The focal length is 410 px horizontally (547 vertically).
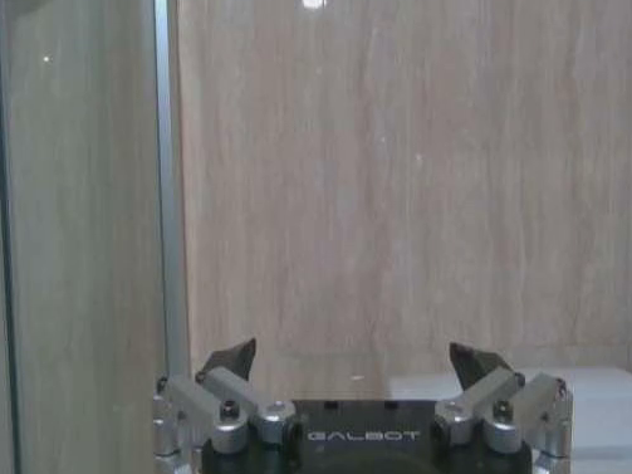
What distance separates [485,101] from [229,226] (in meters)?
0.52

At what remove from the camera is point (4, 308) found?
1.438 ft

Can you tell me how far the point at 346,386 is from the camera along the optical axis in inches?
30.27

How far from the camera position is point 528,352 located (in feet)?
2.51

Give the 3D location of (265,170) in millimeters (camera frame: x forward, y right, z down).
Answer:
(769, -95, -93)

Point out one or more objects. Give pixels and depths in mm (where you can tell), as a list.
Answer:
- glass shower door [45, 231]
- tiled wall [435, 146]: 762 mm

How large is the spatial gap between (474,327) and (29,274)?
695 millimetres

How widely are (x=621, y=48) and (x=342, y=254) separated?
61.5 centimetres

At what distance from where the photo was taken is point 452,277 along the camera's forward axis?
76.5cm

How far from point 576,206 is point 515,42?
0.27m

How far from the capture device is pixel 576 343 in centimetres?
76.1

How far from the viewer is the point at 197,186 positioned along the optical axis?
2.532 ft

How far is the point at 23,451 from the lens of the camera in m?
0.48

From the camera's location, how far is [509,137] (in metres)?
0.76

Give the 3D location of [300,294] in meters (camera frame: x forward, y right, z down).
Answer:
(0.768, -0.029, 0.082)
